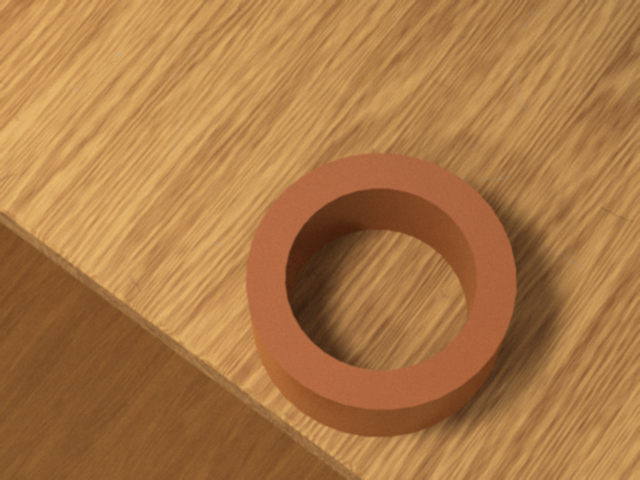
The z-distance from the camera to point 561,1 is 70.8 centimetres.
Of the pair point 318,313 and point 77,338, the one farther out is point 77,338.
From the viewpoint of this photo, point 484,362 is 60.1 centimetres away.
